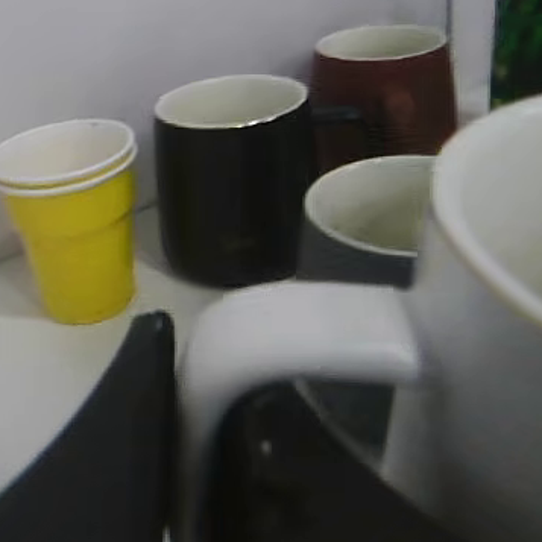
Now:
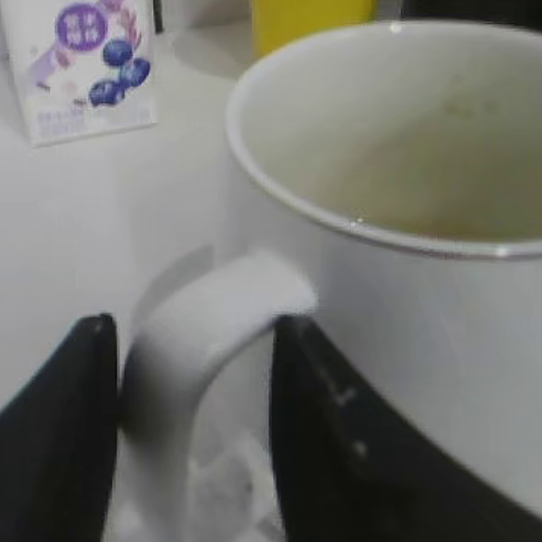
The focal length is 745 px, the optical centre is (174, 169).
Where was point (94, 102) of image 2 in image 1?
out of view
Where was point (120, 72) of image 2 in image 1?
out of view
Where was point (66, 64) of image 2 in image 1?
out of view
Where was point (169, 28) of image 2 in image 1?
out of view
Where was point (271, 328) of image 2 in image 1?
on the gripper
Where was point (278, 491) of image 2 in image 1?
on the gripper
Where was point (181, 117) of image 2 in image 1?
out of view
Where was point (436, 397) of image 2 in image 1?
out of view
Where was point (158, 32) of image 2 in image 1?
out of view
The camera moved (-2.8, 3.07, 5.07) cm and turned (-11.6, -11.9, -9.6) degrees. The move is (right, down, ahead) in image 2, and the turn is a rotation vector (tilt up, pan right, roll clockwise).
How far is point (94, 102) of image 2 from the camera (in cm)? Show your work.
Same point in image 1: out of view, so can't triangulate
Depth by eye ≈ 29.4 cm
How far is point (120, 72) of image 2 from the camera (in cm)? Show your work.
Same point in image 1: out of view, so can't triangulate
Depth by eye ≈ 29.0 cm
